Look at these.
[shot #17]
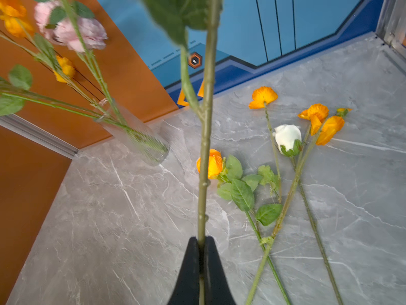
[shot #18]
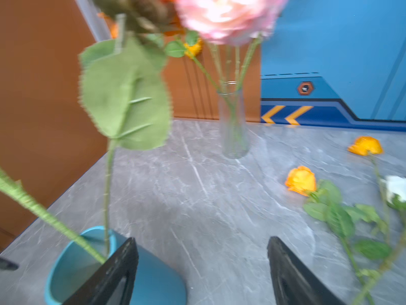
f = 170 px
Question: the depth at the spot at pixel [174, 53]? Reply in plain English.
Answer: The spot at pixel [174, 53] has a depth from the camera of 38 centimetres.

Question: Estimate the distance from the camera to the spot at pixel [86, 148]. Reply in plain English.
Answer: Along the camera's viewing axis, the spot at pixel [86, 148] is 71 centimetres out.

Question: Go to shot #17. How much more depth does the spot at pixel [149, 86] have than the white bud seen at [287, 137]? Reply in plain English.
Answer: The range offset of the spot at pixel [149, 86] beyond the white bud seen at [287, 137] is 23 centimetres.

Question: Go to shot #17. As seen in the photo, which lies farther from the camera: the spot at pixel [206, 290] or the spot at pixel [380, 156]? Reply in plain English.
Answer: Out of the spot at pixel [206, 290] and the spot at pixel [380, 156], the one further from the camera is the spot at pixel [380, 156].

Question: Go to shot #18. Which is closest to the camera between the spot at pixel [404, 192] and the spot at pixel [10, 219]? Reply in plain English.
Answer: For the spot at pixel [404, 192] versus the spot at pixel [10, 219], closer to the camera is the spot at pixel [404, 192].

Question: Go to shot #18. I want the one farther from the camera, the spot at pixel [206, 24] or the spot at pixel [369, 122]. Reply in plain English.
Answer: Out of the spot at pixel [206, 24] and the spot at pixel [369, 122], the one further from the camera is the spot at pixel [369, 122].

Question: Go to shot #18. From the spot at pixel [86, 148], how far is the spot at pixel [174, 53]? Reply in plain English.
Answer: Measured point to point, the spot at pixel [86, 148] and the spot at pixel [174, 53] are 56 centimetres apart.

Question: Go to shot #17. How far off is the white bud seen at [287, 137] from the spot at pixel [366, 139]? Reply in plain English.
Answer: A string stretched from the spot at pixel [366, 139] to the white bud seen at [287, 137] would measure 13 centimetres.

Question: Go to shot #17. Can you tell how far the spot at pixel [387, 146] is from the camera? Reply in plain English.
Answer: Looking through the camera, the spot at pixel [387, 146] is about 28 centimetres away.

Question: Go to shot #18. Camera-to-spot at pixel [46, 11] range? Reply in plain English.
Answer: Looking through the camera, the spot at pixel [46, 11] is about 53 centimetres away.

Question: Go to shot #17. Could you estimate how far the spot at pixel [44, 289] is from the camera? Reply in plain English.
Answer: The distance from the camera to the spot at pixel [44, 289] is 49 centimetres.

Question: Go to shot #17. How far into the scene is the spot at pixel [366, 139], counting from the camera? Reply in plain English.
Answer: The spot at pixel [366, 139] appears at a camera distance of 30 centimetres.

